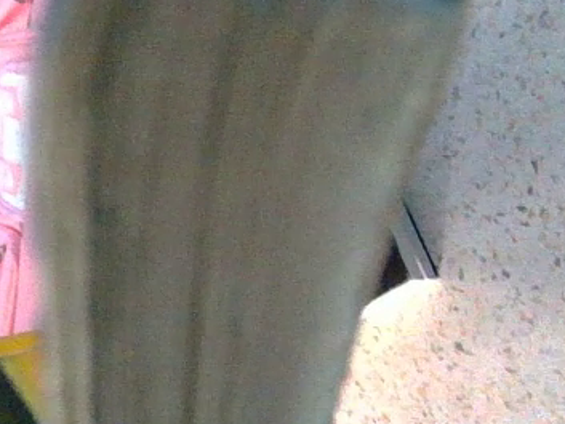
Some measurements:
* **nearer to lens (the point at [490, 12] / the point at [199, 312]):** The point at [199, 312]
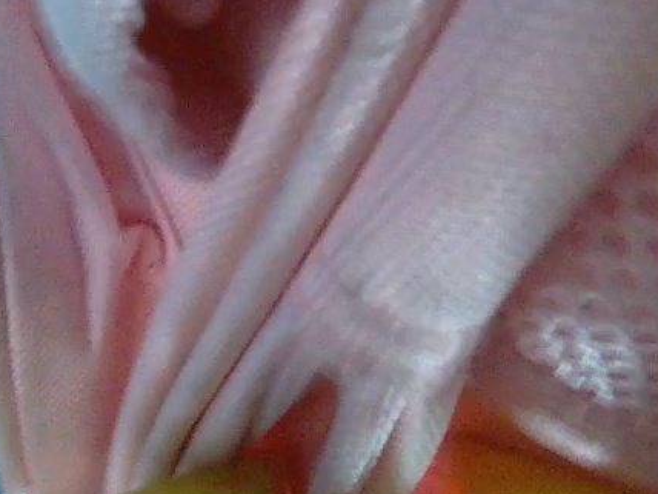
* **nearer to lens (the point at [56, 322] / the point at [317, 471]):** The point at [317, 471]
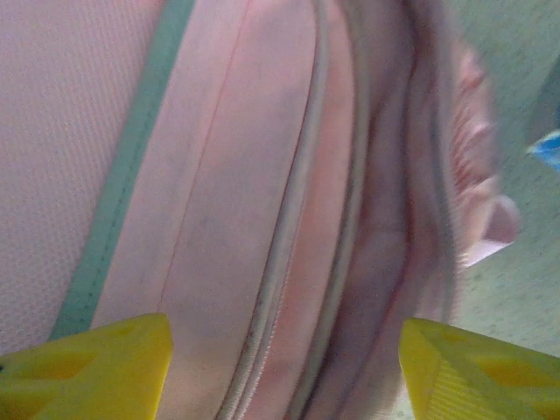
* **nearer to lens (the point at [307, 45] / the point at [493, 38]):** The point at [307, 45]
